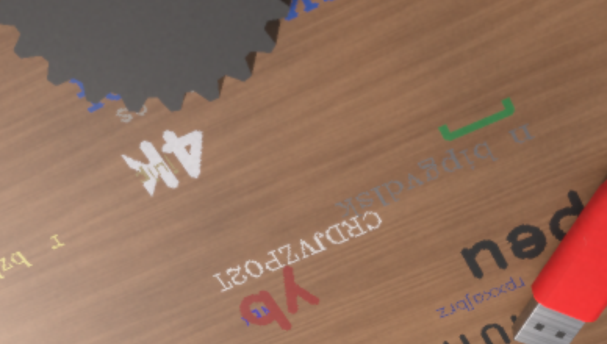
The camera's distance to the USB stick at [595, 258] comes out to 21.3 centimeters.
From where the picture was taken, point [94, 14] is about 18.8 centimeters away.
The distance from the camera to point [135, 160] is 21.6 centimeters.
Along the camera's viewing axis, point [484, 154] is 21.0 centimeters out.
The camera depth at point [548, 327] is 22.5 centimeters.
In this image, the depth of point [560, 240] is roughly 22.0 centimeters.
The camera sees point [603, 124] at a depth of 20.5 centimeters.
